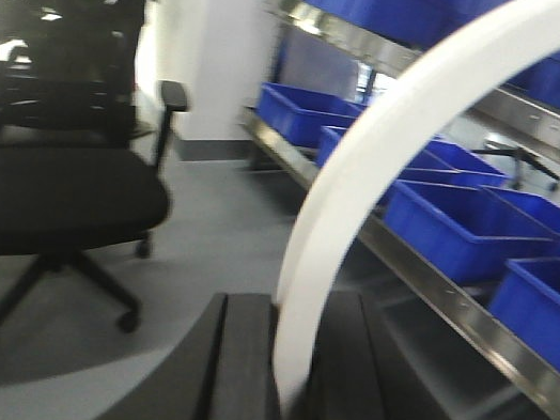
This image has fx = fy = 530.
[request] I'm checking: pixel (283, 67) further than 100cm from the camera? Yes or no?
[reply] Yes.
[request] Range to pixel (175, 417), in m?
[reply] 0.072m.
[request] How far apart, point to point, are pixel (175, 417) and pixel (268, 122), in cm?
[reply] 220.7cm.
